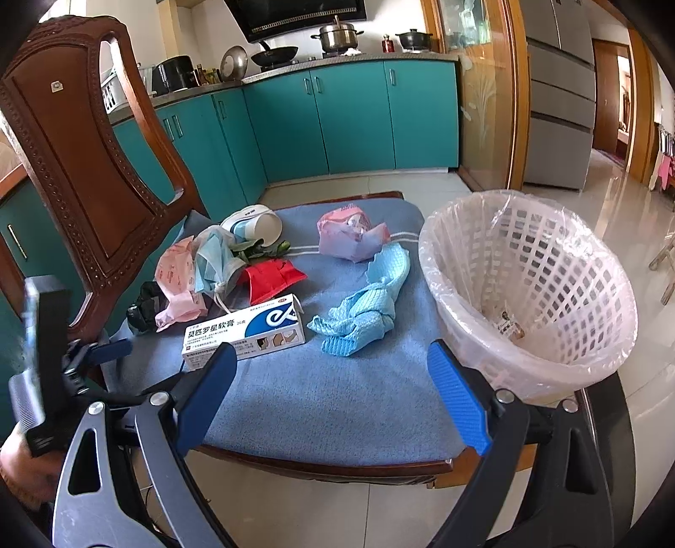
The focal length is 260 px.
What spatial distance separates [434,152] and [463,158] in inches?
7.63

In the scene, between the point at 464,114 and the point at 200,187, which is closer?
the point at 200,187

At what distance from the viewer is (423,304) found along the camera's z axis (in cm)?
24.7

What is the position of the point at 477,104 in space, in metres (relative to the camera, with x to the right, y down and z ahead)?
(0.737, -0.869, 0.975)

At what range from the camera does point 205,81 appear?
4.172 ft

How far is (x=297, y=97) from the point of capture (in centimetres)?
125.4

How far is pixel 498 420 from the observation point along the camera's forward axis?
61 mm

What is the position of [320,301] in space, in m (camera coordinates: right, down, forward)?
(-0.015, 0.031, 0.285)

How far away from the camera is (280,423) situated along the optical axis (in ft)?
0.611

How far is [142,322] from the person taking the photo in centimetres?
26.9

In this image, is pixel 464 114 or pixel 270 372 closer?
pixel 270 372

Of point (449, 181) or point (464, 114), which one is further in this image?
point (449, 181)

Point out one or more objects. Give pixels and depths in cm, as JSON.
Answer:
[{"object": "white cup", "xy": [257, 226], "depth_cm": 36.0}, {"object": "blue cloth", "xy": [366, 308], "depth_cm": 22.8}, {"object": "red wrapper", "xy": [274, 278], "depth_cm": 28.3}, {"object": "lined white basket", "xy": [531, 287], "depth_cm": 33.8}]

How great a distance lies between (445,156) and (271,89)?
3.763ft

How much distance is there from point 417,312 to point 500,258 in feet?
0.719

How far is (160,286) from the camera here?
0.898 feet

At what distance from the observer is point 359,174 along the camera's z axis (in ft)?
5.230

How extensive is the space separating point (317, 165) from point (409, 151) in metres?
0.585
